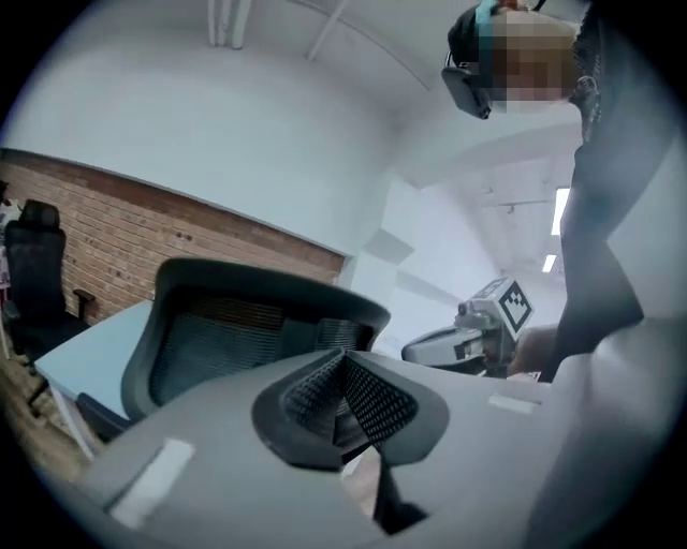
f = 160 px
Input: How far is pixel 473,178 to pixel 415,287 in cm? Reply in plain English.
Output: Somewhere around 178.4 cm.
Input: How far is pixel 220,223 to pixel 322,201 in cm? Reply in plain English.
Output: Somewhere around 68.2 cm.
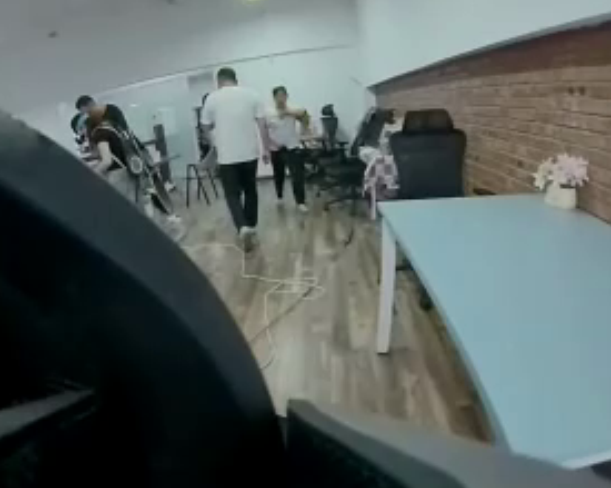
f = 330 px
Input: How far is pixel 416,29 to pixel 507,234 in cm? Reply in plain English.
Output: Somewhere around 222.3 cm.
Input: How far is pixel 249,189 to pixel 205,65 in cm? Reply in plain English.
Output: Somewhere around 326.7 cm.
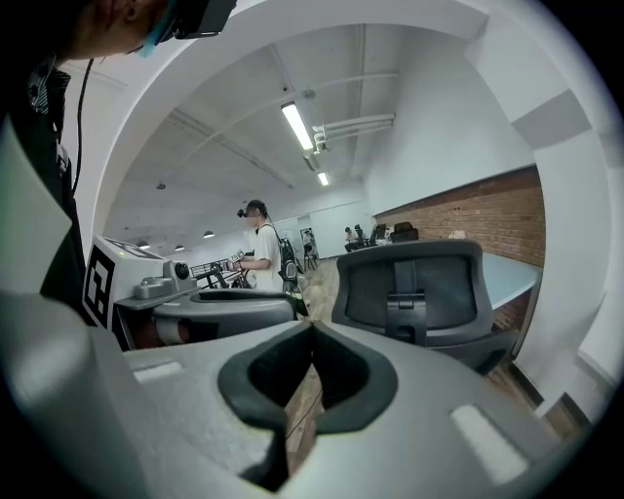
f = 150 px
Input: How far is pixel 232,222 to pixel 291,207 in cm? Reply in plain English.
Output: Somewhere around 252.6 cm.
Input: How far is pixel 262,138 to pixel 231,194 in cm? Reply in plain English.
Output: Somewhere around 313.1 cm.
